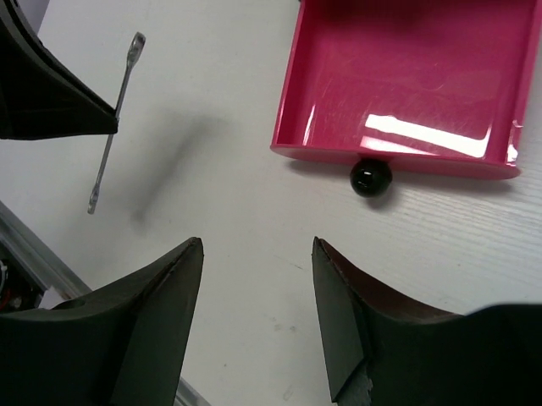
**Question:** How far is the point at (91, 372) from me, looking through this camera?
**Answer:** Approx. 0.061 m

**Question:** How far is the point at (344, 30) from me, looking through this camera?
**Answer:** Approx. 0.294 m

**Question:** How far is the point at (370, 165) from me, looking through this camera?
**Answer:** Approx. 0.239 m

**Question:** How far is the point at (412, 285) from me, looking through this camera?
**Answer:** Approx. 0.239 m

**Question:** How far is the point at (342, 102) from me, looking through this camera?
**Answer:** Approx. 0.288 m

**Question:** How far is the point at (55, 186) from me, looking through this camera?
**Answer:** Approx. 0.539 m

